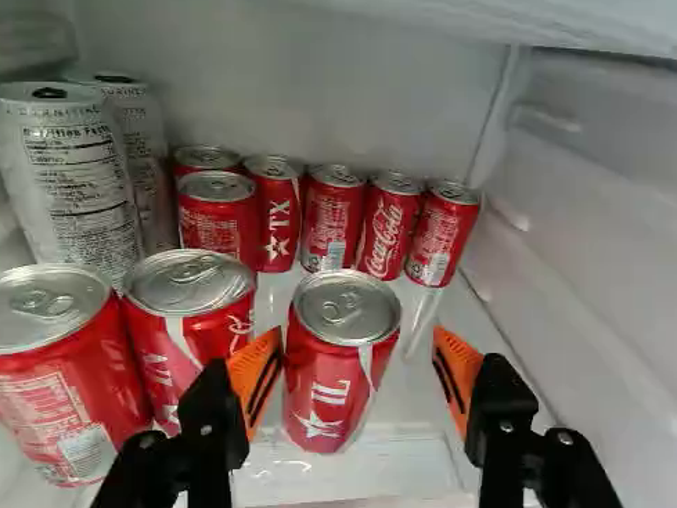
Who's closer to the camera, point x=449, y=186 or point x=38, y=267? point x=38, y=267
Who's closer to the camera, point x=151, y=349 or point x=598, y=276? point x=151, y=349
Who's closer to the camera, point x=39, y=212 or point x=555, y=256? point x=39, y=212
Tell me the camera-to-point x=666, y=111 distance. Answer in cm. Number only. 18.0
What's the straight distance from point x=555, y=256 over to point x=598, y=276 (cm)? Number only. 4.1
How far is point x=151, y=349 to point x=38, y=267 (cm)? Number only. 6.2
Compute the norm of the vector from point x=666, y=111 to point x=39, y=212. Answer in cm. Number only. 36.8
